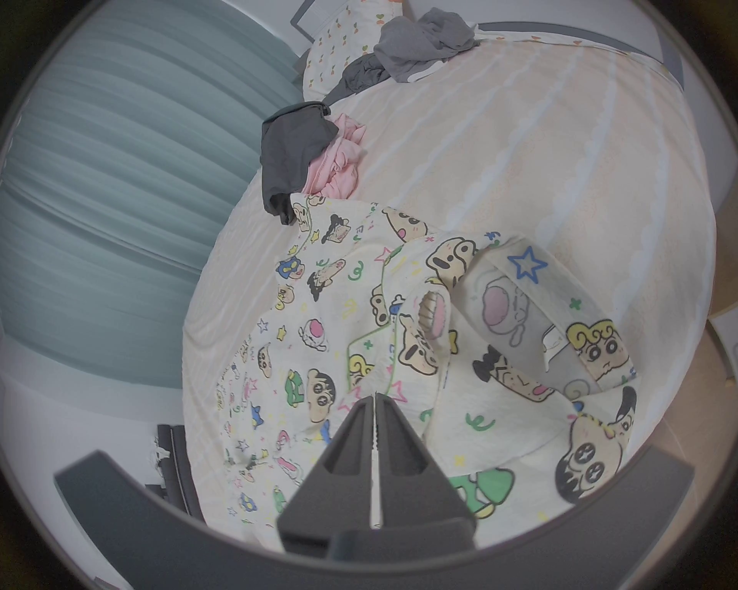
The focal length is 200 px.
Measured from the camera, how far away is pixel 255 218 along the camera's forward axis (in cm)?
55.6

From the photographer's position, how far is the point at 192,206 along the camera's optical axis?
99.4 cm

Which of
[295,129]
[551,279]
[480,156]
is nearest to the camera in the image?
[551,279]

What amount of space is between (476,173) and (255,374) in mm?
399

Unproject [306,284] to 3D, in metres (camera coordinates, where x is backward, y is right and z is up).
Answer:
(-0.256, -0.082, 0.015)

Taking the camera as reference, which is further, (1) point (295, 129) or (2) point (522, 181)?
(1) point (295, 129)

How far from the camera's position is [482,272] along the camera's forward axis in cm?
14.2

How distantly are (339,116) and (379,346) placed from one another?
42.7 centimetres

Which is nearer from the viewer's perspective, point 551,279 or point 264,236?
point 551,279

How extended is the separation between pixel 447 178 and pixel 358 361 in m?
0.205

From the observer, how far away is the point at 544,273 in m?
0.110

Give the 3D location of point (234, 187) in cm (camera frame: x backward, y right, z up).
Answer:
(-110.1, -91.8, 73.9)

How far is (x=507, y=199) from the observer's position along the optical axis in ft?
0.471

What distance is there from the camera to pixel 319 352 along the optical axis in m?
0.211

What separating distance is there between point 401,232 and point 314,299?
127 millimetres

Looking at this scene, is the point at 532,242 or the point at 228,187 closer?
the point at 532,242

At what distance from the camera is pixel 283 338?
0.260 m

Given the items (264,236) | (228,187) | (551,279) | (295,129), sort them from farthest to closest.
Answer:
(228,187) → (264,236) → (295,129) → (551,279)

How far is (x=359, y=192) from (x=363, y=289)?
0.494 feet

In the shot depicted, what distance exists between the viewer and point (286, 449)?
0.600 feet

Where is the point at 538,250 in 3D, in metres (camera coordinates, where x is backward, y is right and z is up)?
(-0.113, 0.121, 0.031)

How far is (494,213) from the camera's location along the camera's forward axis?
149 millimetres

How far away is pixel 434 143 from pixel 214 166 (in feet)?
4.771
